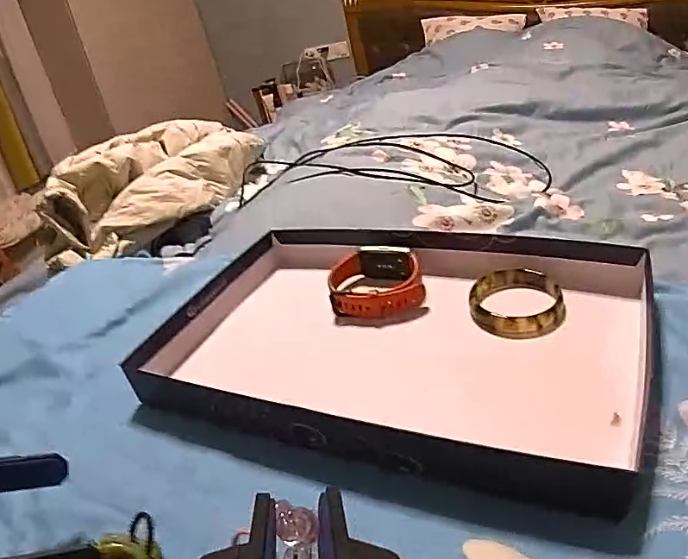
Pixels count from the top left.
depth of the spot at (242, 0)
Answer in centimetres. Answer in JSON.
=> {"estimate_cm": 262.7}
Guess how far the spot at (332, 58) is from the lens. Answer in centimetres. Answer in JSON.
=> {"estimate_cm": 257.0}
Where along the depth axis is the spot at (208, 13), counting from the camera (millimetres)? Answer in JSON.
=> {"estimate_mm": 2766}
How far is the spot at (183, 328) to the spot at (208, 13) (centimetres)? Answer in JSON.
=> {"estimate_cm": 297.1}
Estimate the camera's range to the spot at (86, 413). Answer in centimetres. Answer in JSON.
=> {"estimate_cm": 32.8}
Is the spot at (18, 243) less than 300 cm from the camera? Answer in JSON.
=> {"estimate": true}
